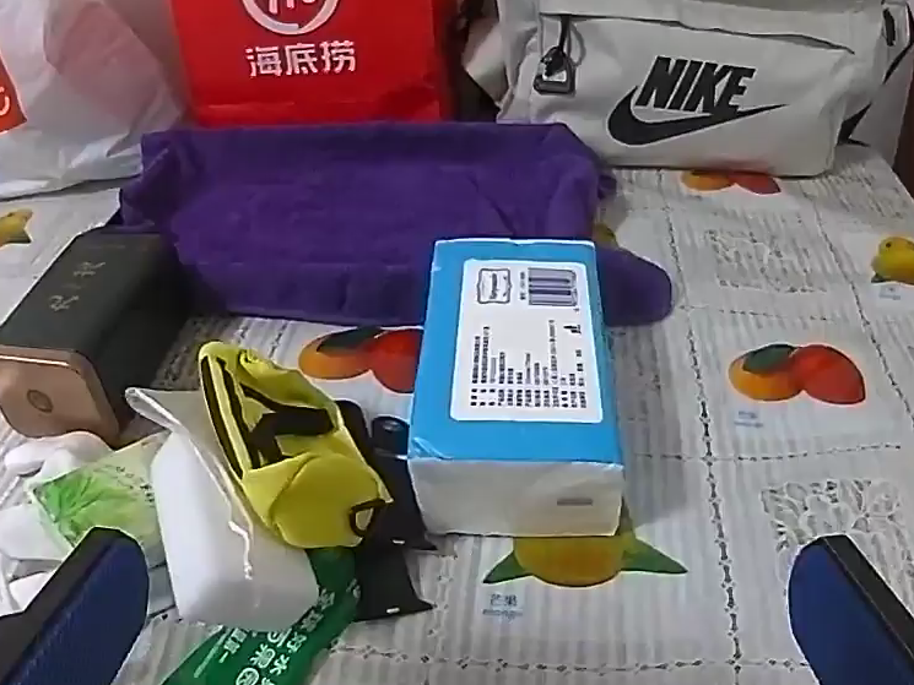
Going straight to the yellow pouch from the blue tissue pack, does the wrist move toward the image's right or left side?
Left
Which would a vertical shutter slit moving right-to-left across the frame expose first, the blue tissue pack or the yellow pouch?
The blue tissue pack
